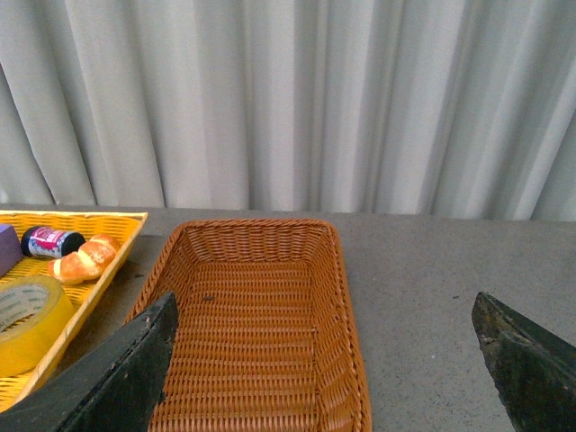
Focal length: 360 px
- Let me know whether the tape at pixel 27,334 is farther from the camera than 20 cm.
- Yes
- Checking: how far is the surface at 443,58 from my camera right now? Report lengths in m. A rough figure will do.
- Around 0.57 m
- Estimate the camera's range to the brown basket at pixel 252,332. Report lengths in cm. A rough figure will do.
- Around 43 cm
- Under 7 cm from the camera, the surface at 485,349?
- No
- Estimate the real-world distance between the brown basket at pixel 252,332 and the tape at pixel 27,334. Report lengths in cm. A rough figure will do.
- Around 24 cm
